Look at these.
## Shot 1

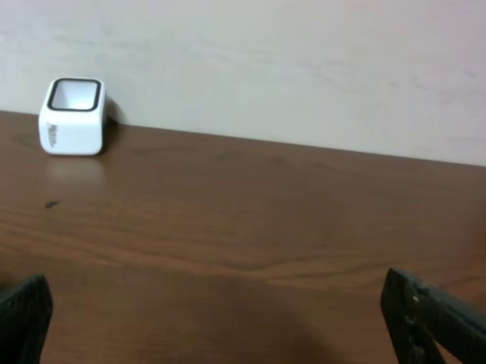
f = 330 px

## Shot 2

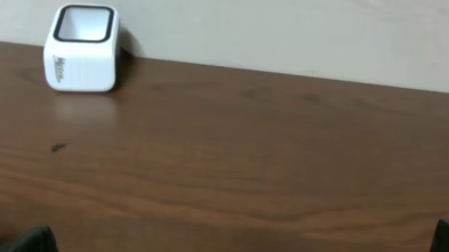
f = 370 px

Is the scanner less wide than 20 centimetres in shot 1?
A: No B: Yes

B

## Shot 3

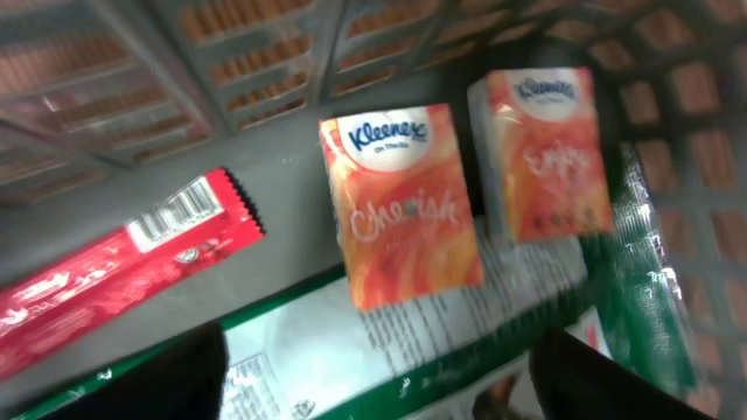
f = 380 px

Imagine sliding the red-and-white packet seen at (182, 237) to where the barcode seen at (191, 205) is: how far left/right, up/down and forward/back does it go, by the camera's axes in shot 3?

right by 0.3 centimetres, up by 1.2 centimetres, forward by 0.1 centimetres

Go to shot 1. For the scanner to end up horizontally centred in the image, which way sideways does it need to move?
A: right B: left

A

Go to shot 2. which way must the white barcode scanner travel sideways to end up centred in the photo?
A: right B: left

A

